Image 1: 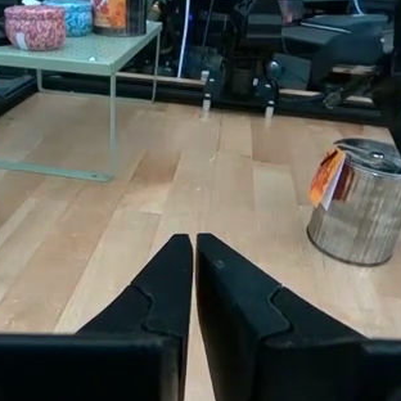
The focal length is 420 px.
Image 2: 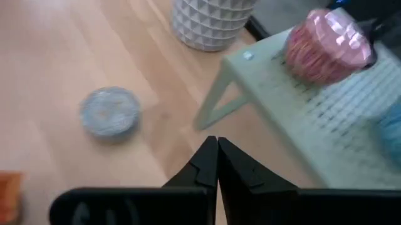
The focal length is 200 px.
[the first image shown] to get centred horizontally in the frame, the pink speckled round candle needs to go right.
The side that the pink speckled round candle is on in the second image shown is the right.
